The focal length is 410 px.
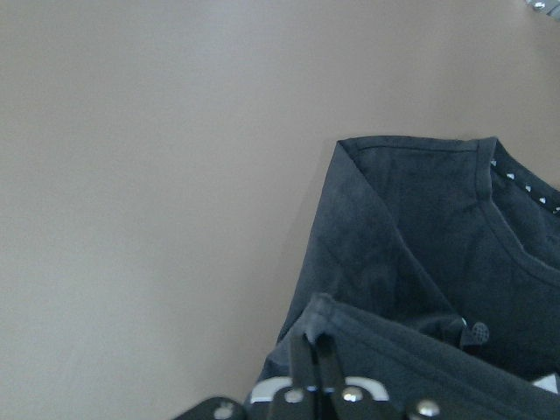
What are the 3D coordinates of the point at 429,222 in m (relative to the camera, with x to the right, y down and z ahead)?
(0.141, 0.010, 0.386)

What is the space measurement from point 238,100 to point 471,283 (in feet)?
0.889

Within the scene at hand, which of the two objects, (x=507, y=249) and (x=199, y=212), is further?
(x=507, y=249)

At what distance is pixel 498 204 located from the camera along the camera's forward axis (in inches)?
17.24

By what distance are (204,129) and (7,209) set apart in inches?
6.56

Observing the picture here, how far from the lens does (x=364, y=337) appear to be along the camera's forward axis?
177mm

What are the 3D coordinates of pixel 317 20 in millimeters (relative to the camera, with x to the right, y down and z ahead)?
(37, -193, 410)

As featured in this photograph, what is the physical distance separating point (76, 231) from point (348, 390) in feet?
0.903

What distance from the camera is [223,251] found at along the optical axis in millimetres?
334

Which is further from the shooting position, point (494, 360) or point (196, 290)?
point (494, 360)

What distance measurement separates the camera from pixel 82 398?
287 mm

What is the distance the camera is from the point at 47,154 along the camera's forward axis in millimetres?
330

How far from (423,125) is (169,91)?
0.249 m

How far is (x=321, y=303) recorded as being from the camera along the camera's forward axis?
17.7 centimetres

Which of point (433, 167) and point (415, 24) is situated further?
point (415, 24)

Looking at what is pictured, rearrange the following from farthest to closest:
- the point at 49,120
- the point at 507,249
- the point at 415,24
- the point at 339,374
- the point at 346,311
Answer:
the point at 415,24 → the point at 507,249 → the point at 49,120 → the point at 346,311 → the point at 339,374

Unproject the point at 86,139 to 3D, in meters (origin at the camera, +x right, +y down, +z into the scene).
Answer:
(-0.162, -0.061, 0.339)

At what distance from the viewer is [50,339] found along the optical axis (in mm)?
294

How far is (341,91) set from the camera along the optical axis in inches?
15.84

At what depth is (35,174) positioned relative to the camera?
323 mm

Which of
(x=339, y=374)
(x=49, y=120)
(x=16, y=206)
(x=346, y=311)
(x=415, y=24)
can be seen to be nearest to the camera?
(x=339, y=374)

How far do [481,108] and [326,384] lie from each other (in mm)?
406

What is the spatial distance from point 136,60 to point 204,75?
0.202ft
